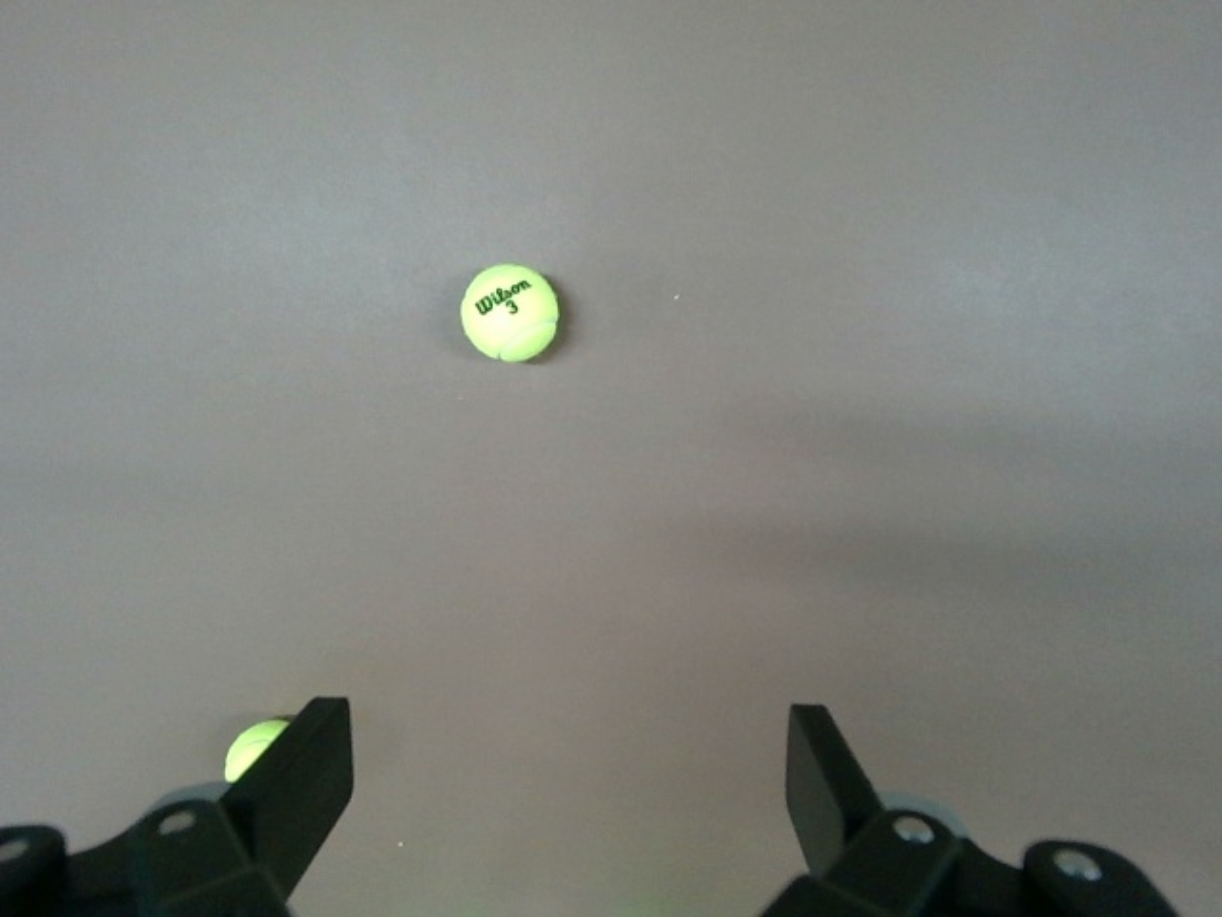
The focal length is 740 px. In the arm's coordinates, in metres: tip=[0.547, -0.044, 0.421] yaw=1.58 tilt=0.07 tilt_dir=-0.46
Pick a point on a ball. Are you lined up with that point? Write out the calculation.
Ball: pixel (510, 312)
Going straight down, the gripper lands at: (620, 465)
Gap right in the picture ≈ -0.071 m
Gap up in the picture ≈ 0.117 m
Picture right, in the arm's axes = (cos(yaw), sin(yaw)) = (cos(1.58), sin(1.58)) = (-0.009, 1.000)
Picture up, in the arm's axes = (-sin(yaw), cos(yaw)) = (-1.000, -0.009)
Move = gap right × picture right + gap up × picture up = -0.071 × (-0.009, 1.000) + 0.117 × (-1.000, -0.009) = (-0.116, -0.072) m
Target = tip + move = (0.547, -0.044) + (-0.116, -0.072) = (0.431, -0.116) m
Distance to move = √((-0.116)² + (-0.072)²) = 0.137 m
Lined up (within 0.02 m)? 0.137 ≥ 0.02, so no
